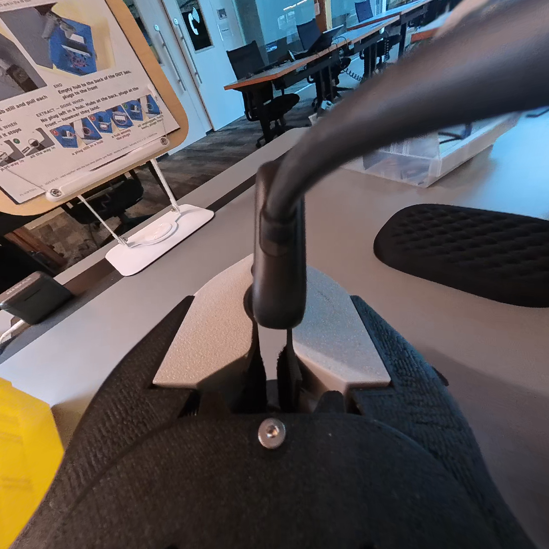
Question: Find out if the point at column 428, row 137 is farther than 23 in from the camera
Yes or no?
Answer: no

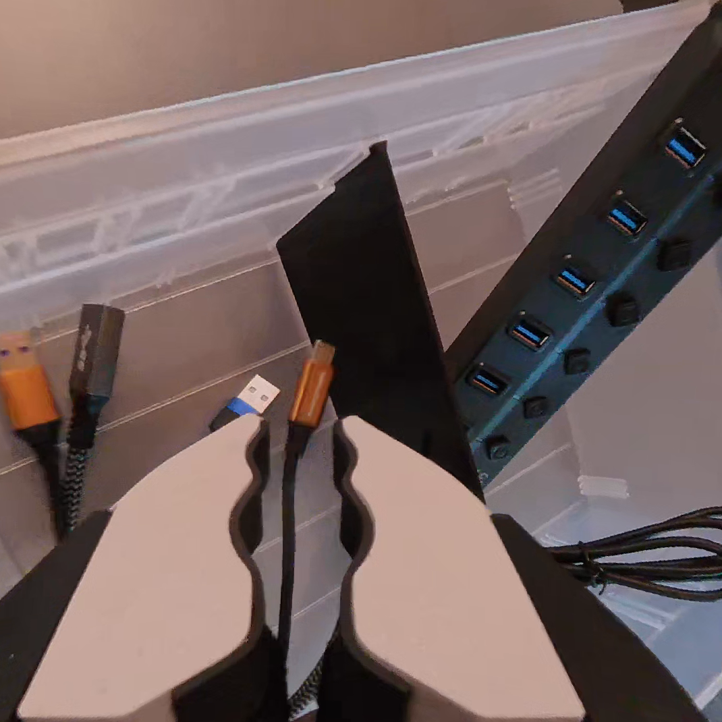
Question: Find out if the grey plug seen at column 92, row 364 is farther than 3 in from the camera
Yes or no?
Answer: yes

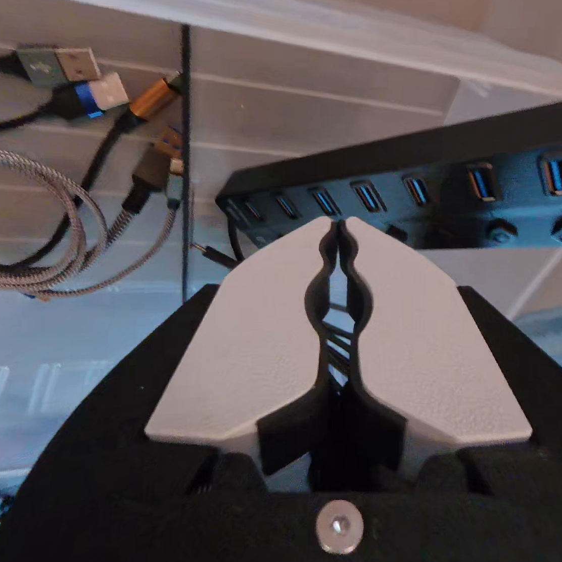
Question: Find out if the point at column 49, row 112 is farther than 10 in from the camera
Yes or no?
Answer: no

